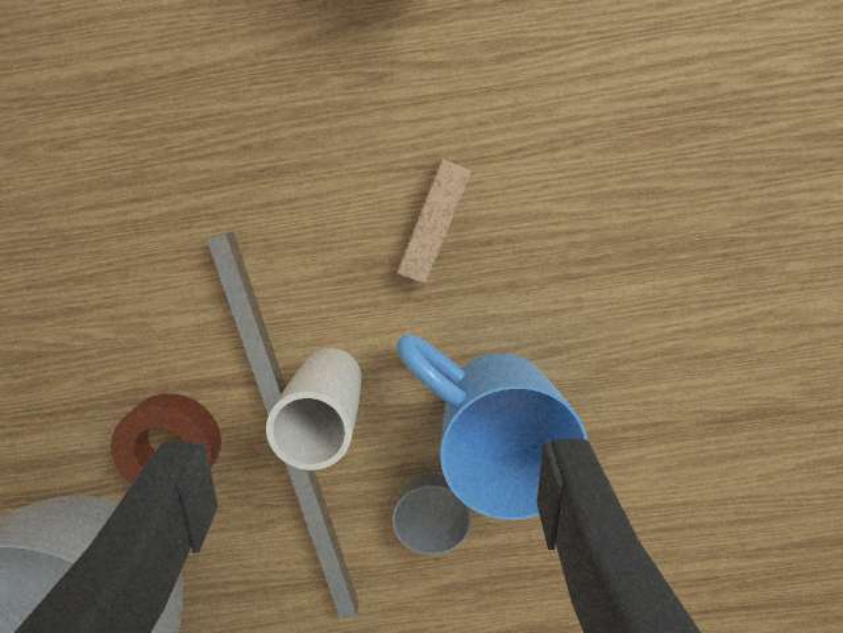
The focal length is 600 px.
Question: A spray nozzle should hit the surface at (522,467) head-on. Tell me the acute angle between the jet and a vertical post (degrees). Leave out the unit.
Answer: 85

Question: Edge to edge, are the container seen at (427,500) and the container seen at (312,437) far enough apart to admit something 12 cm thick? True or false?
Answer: false

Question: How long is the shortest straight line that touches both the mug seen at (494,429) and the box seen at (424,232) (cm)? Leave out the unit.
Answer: 3

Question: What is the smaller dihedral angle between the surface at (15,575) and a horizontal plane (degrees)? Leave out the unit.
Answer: 0

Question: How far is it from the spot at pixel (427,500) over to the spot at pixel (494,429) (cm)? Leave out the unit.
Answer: 7

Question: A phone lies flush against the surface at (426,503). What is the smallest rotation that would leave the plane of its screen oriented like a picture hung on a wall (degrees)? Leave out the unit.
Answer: 90

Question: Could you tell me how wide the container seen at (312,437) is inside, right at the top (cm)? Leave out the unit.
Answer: 3

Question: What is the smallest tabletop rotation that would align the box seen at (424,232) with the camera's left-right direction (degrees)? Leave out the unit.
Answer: 68

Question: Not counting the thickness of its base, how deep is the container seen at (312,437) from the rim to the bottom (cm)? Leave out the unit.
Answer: 7

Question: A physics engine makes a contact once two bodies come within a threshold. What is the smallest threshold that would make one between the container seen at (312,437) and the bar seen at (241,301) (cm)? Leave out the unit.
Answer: 1

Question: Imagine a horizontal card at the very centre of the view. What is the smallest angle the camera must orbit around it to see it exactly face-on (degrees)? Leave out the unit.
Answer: 15

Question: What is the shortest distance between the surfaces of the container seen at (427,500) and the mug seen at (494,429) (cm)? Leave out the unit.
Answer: 2

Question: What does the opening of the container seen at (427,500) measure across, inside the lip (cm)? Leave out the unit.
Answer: 5

